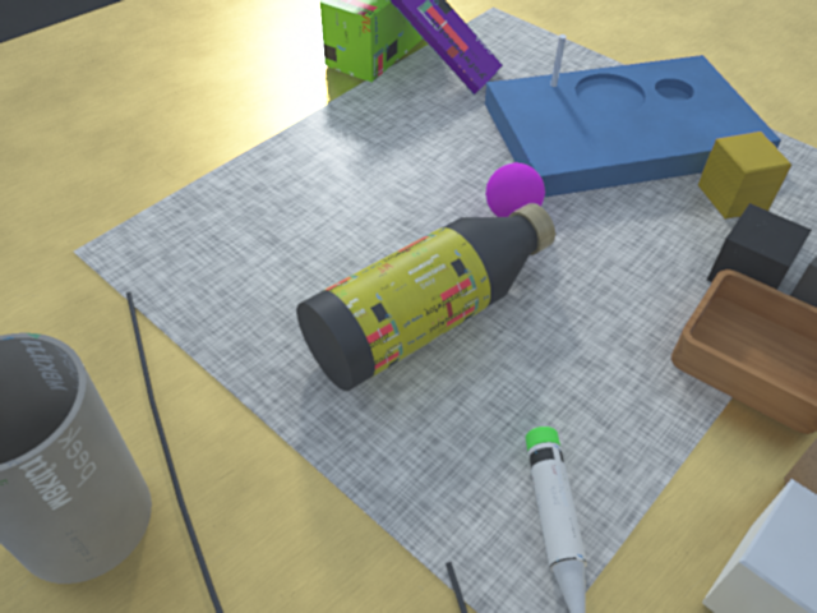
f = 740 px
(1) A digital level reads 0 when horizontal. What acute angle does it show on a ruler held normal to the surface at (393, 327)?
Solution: 36°
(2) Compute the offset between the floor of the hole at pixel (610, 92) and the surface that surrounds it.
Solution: 0.2 inches
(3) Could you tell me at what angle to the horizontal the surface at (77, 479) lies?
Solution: 90°
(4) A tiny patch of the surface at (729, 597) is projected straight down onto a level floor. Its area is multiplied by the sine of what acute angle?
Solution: 0°
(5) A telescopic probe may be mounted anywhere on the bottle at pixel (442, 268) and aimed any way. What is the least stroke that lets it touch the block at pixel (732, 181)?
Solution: 5.4 inches
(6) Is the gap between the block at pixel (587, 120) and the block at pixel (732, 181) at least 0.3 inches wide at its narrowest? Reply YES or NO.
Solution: YES
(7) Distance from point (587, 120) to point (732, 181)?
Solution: 4.5 inches
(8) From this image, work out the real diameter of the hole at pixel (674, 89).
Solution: 1.2 inches
